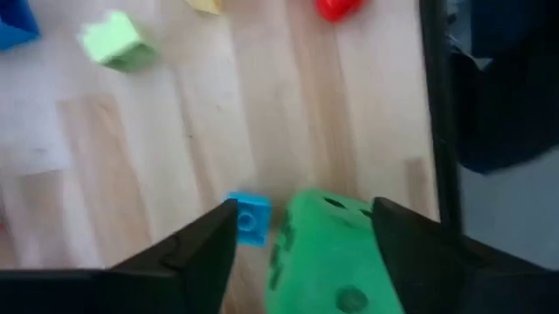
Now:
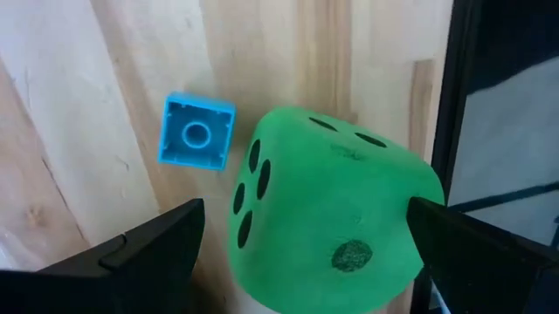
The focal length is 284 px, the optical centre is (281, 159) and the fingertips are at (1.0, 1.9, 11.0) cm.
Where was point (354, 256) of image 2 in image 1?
[354, 302]
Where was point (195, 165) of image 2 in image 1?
[246, 243]
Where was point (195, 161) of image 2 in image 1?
[246, 240]
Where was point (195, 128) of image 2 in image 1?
[245, 217]
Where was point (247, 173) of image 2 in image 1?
[282, 237]
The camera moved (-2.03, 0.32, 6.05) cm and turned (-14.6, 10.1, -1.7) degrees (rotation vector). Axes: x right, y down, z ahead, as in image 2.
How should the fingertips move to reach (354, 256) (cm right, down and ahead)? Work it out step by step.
Same point in image 1: (354, 302)
Lens distortion: small
With the camera's turn undone = (354, 302) rotated by (14.6, -10.1, 1.7) degrees = (296, 219)
Disparity in x = 296 − 354 = -58 px
Pixels from centre = 296 − 281 = 15 px
Depth = (focal length × move right − pixels from centre × move ahead) / disparity = (284 × (-2.03) − 15 × 6.05) / (-58) = (-576.52 − 90.75) / (-58) = -667.27 / (-58) = 11.5 cm
Right of the camera = (x − centre x) × depth / focal length = (354 − 281) × 11.5 / 284 = 3.0 cm
Down from the camera = (y − centre y) × depth / focal length = (256 − 159) × 11.5 / 284 = 3.9 cm
Offset = (right, down, depth) − fingertips = (3.0, 3.9, 11.5) − (1.0, 1.9, 11.0) = (2.0, 2.0, 0.5) cm
Between the fingers? no
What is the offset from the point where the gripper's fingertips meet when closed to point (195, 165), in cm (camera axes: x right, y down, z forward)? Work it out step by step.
Same point in image 1: (246, 243)
Lens distortion: small
With the camera's turn undone = (246, 243) rotated by (14.6, -10.1, 1.7) degrees = (194, 168)
Disparity in y = 168 − 165 = 3 px, too small to triangulate
Depth by eye ≈ 13.7 cm
Right of the camera = (x − centre x) × depth / focal length = (195 − 281) × 13.7 / 284 = -4.1 cm
Down from the camera = (y − centre y) × depth / focal length = (165 − 159) × 13.7 / 284 = 0.3 cm
Offset = (right, down, depth) − fingertips = (-4.1, 0.3, 13.7) − (1.0, 1.9, 11.0) = (-5.1, -1.6, 2.7) cm
Between the fingers? no
